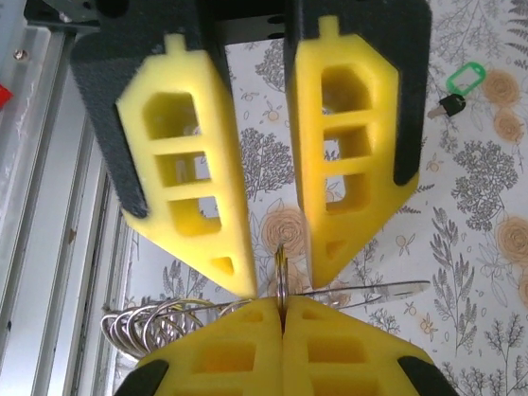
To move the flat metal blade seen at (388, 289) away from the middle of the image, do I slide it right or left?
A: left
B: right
B
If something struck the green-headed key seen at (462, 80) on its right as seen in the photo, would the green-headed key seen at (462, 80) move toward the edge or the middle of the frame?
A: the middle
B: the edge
A
